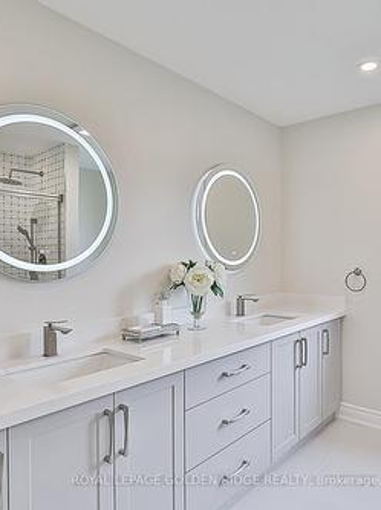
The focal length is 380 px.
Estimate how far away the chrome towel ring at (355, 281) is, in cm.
279.9
